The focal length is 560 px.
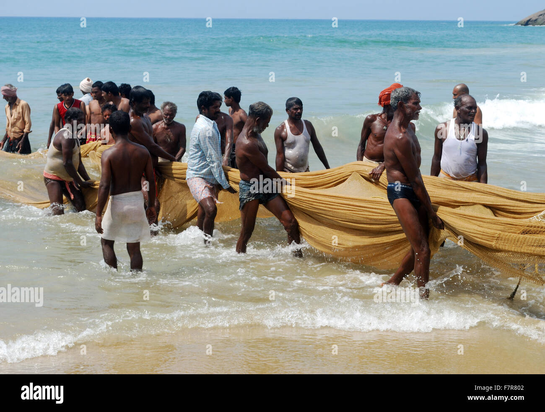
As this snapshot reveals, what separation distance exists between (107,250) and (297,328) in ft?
6.28

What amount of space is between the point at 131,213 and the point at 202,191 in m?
1.26

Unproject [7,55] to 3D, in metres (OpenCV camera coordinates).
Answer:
(-14.79, -8.42, 31.42)

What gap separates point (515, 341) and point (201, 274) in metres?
2.77

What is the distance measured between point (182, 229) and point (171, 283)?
1755mm

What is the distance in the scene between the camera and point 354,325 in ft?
14.0

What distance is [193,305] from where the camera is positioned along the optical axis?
4.59 meters

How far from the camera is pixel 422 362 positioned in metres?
3.78

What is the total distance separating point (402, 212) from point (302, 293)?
1.14 metres

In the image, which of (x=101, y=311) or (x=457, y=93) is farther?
(x=457, y=93)

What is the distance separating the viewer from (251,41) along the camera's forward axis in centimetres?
4516

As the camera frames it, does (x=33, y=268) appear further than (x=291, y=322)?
Yes

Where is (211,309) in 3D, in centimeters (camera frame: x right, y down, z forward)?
(-49, 83, 453)

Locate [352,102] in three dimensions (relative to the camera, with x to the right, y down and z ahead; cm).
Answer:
(261, -336, 1830)

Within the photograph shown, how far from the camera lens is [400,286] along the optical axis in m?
4.86

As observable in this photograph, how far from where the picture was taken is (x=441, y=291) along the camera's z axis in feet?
16.1

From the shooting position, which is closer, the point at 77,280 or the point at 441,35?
the point at 77,280

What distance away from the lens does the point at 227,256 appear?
5.80 metres

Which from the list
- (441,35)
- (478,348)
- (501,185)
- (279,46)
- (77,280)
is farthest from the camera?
(441,35)

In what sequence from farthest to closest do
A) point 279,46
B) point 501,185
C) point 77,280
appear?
point 279,46 > point 501,185 > point 77,280

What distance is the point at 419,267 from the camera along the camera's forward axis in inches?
177

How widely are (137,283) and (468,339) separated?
281 cm

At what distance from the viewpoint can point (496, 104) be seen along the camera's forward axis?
1769 cm
